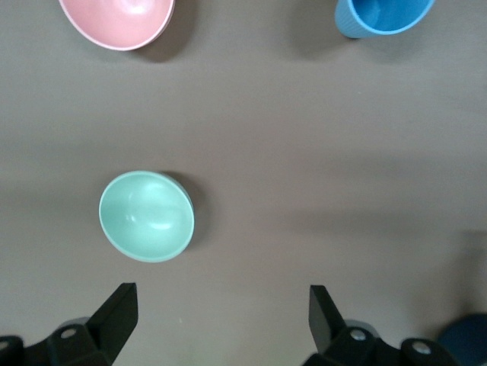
Which direction of camera yaw, left or right, would bring the pink bowl at (118, 22) closer to the middle of the image?
a: left
b: right

a

If the robot kept only the left half of the image, would the blue cup still be visible?
a: no
b: yes

a

Is the blue cup neither left of the centre nor in the exact middle of the photo?
a: no
b: yes

b

